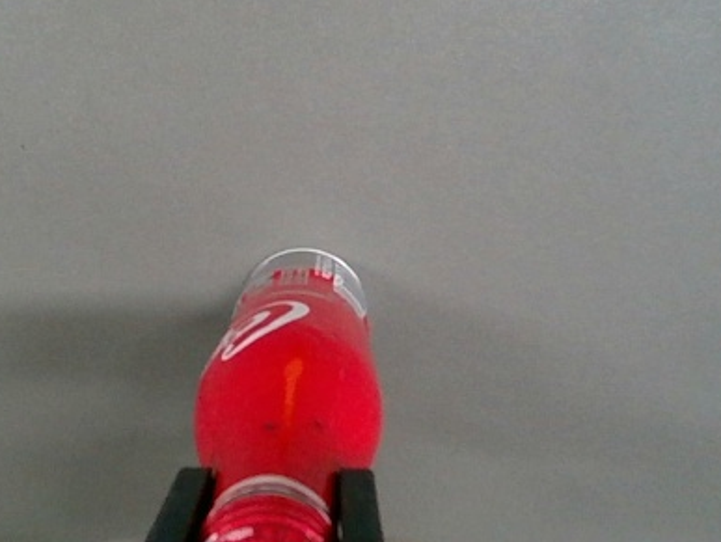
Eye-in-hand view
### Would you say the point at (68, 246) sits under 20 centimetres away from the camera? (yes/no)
No.

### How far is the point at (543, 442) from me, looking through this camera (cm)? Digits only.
32.0

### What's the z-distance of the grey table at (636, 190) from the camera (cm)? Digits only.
29.7

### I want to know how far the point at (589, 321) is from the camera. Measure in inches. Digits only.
12.1

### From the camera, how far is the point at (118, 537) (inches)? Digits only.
12.6

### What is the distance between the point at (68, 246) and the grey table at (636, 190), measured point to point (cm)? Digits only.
23.4

